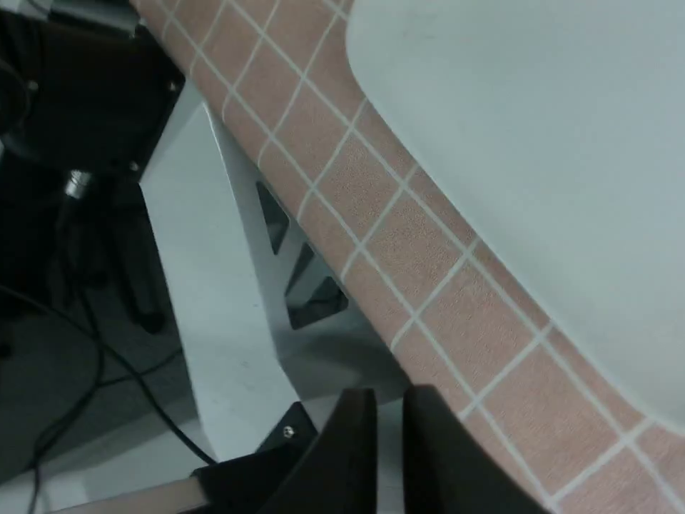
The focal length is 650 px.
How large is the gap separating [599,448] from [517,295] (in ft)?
0.23

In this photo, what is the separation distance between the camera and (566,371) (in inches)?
10.18

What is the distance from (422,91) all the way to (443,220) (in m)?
0.06

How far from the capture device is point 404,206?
32.3 cm

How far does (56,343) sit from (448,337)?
1.68m

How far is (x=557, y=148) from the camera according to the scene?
25.5 cm

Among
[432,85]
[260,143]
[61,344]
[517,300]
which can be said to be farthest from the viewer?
[61,344]

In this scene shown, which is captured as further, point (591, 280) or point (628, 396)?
point (591, 280)

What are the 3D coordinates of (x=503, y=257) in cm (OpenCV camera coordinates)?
(6.7, 0.0, 26.7)

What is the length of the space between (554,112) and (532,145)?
0.01 meters

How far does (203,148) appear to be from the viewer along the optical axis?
18.10 inches

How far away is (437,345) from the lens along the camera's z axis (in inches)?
12.03

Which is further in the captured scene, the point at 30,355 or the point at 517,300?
the point at 30,355

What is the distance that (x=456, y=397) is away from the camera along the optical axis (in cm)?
29.8

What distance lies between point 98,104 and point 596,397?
1.089 ft

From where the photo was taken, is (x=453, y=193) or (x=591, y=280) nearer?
(x=591, y=280)

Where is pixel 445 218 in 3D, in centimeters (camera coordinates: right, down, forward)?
(4.9, -1.8, 30.4)

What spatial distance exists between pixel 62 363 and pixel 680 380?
174.6 cm

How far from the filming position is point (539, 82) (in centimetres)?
26.2

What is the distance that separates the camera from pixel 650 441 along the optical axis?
235 mm

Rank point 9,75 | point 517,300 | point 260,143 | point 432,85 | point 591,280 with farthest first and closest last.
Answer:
point 260,143 → point 9,75 → point 432,85 → point 517,300 → point 591,280

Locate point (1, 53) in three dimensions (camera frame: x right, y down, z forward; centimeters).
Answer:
(-17.2, -10.2, 33.5)

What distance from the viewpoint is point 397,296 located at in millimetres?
325
